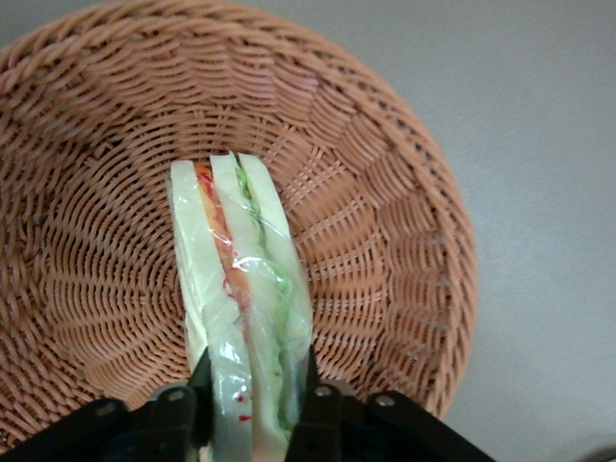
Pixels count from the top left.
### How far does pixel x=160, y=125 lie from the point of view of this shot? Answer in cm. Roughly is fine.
approximately 21 centimetres

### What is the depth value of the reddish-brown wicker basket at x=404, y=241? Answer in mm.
approximately 207 millimetres

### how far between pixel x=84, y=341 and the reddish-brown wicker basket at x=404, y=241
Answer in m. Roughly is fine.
approximately 0.21 metres

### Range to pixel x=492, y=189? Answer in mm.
approximately 226 millimetres

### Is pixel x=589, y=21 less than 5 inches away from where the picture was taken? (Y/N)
N

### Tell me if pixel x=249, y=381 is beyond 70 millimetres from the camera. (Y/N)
Y

